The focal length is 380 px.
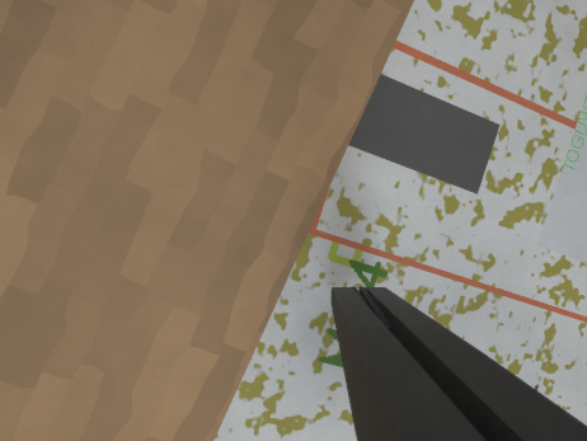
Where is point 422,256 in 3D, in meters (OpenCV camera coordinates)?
(0.046, 0.013, 0.142)

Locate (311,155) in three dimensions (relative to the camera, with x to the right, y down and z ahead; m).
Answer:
(0.006, -0.021, 0.129)

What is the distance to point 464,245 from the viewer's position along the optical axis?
0.481 ft

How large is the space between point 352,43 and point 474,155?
2.34 inches

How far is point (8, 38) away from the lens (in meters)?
0.105

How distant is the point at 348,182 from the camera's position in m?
0.134

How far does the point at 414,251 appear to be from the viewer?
0.463ft

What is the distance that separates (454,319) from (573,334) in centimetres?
5.5

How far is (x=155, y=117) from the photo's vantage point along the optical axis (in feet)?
0.379

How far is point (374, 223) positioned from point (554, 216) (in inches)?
2.94

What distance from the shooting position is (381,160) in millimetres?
137

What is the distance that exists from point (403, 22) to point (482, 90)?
3.8cm

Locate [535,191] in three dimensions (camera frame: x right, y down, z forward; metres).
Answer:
(0.091, -0.010, 0.154)

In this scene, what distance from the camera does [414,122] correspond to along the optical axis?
140 millimetres

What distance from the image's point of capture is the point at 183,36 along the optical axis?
0.118 m

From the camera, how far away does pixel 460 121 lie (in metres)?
0.145
